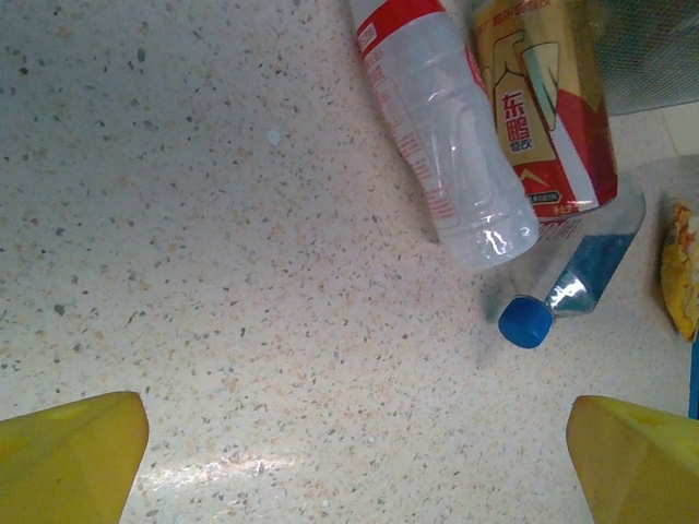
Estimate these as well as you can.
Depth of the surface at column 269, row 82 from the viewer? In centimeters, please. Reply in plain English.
The camera is separated from the surface at column 269, row 82 by 20.3 cm.

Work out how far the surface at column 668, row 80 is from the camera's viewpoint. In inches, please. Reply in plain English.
The distance from the camera to the surface at column 668, row 80 is 12.8 in.

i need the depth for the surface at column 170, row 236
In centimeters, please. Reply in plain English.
The camera sees the surface at column 170, row 236 at a depth of 17.8 cm.

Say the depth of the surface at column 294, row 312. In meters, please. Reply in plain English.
The depth of the surface at column 294, row 312 is 0.213 m.

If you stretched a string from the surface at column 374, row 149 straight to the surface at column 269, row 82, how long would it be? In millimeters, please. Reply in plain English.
A string stretched from the surface at column 374, row 149 to the surface at column 269, row 82 would measure 69 mm.

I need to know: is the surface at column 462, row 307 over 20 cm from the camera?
Yes

